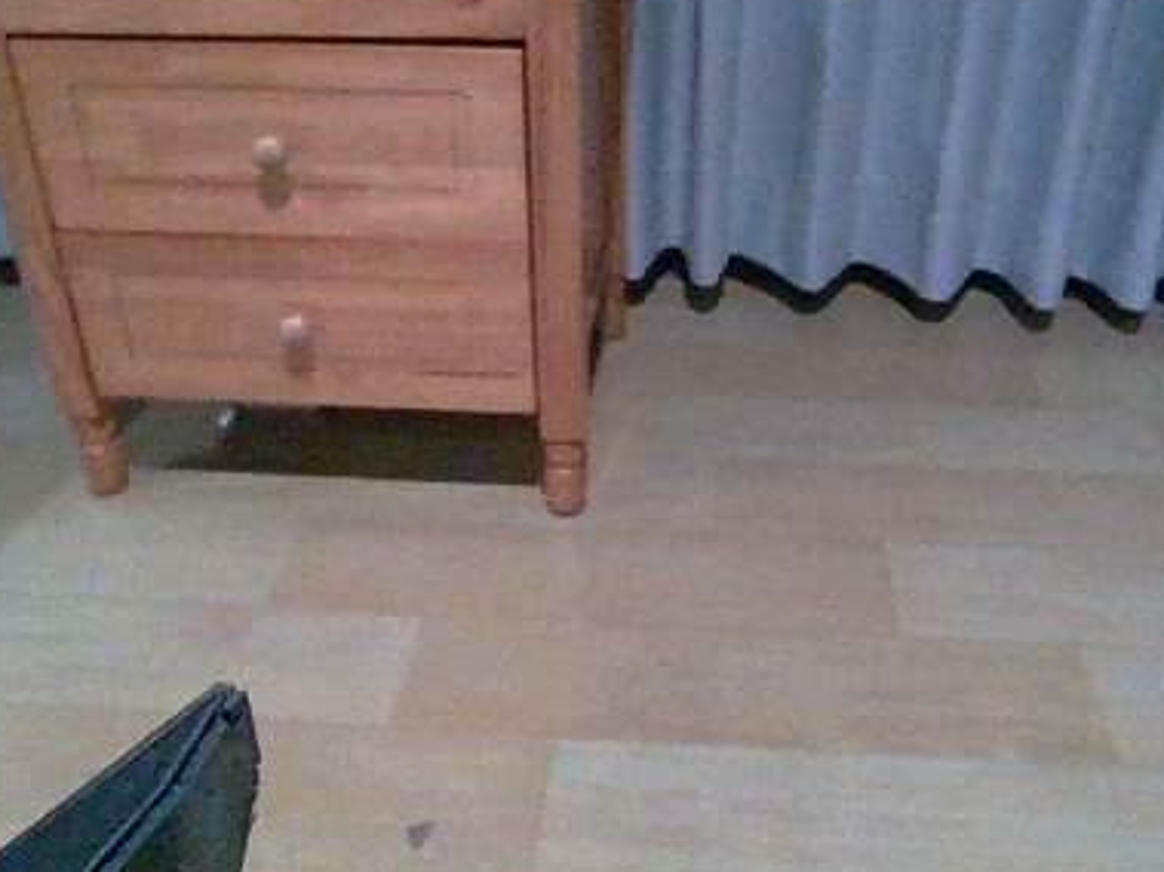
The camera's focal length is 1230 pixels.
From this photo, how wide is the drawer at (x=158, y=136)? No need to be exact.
14 cm

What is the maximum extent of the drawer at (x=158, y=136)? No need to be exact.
37 cm

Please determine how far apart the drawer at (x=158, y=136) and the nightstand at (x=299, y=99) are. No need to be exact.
12 cm

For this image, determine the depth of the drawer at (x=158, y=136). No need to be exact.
91 cm

